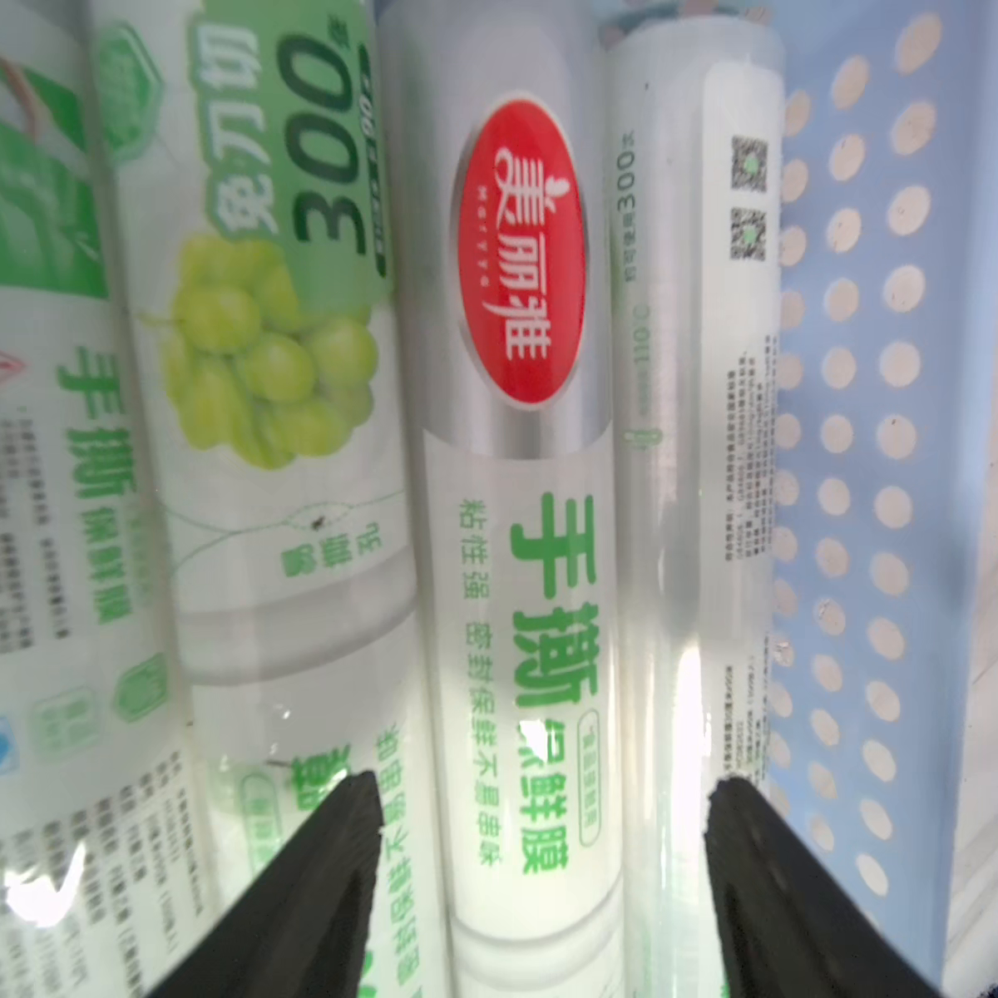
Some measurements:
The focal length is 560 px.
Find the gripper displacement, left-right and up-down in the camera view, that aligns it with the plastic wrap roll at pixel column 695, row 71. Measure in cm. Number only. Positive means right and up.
[3.1, 11.0]

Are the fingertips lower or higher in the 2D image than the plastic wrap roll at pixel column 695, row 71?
lower

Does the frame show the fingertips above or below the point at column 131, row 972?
above

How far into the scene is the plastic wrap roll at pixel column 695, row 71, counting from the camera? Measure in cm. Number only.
12.3

